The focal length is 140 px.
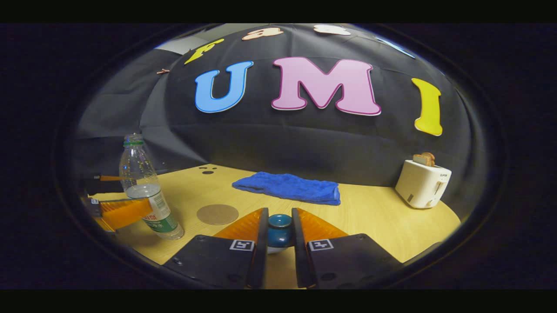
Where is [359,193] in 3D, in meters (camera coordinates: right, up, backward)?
(0.282, -0.135, -0.422)

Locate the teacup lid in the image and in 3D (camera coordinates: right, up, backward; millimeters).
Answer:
(279, 230), at (0, -73, -112)

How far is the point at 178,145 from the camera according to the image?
70.4 centimetres

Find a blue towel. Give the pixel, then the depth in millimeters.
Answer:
(289,186), 472 millimeters

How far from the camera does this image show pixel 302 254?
2.55 inches

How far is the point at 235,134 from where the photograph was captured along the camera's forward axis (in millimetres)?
590

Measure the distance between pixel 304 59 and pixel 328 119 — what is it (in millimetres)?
307

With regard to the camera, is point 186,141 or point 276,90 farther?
point 186,141

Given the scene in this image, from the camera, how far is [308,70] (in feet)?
1.37

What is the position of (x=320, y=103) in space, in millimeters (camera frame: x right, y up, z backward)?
(145, 227, -436)

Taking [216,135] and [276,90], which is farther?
[216,135]

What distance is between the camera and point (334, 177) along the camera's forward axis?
0.52 meters

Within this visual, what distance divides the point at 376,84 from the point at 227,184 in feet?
2.35

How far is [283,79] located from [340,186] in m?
0.52

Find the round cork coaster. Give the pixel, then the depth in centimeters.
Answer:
(217, 214), 29.0 centimeters

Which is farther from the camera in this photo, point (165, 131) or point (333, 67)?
point (165, 131)

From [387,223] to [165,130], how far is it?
121.3 cm

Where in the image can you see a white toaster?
[422,183]

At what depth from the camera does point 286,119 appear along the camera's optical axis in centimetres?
49.9

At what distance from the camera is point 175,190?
386 mm

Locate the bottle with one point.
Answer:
(146,191)

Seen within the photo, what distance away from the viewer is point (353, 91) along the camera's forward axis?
15.13 inches
